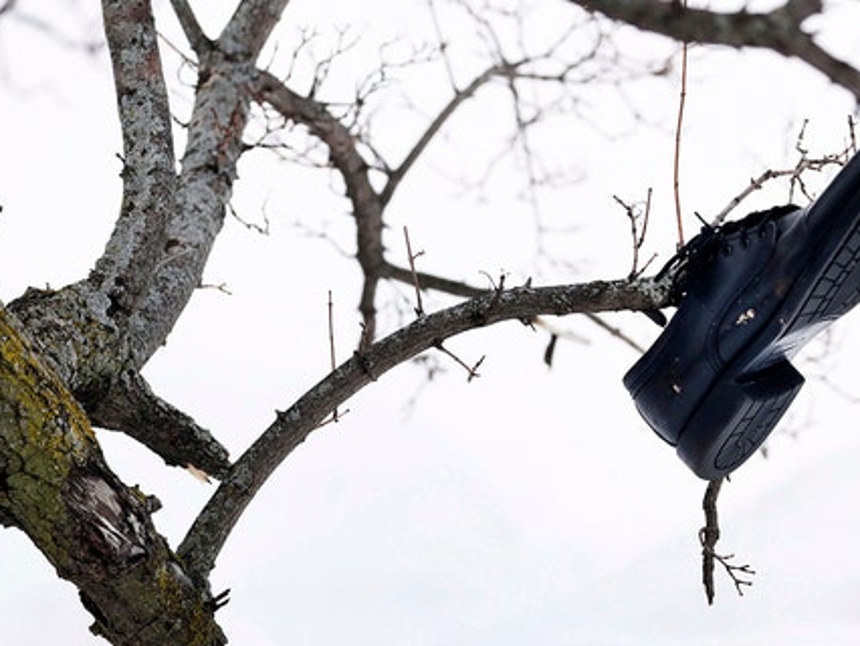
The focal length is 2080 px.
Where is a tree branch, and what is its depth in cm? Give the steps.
Position in the image: (380, 364)
Opposite edges: (178, 550), (667, 283)
Span in the image = √((667 − 178)² + (550 − 283)²) = 557 px
Actual span ≈ 40.0 cm
Depth = focal length × actual span / span in the image = 2080 × 40.0 / 557 = 149.4 cm
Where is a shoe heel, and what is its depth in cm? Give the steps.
Position in the image: (739, 420)
Opposite edges: (689, 467), (794, 368)
Span in the image = √((794 − 689)² + (467 − 368)²) = 144 px
Actual span ≈ 10.2 cm
Depth = focal length × actual span / span in the image = 2080 × 10.2 / 144 = 147.3 cm
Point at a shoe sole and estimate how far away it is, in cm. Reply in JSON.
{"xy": [810, 307], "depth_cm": 141.4}
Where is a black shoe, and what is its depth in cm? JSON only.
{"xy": [770, 305], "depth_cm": 140.3}
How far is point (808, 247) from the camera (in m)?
1.38
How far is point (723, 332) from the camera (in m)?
1.43
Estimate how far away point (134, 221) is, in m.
1.62
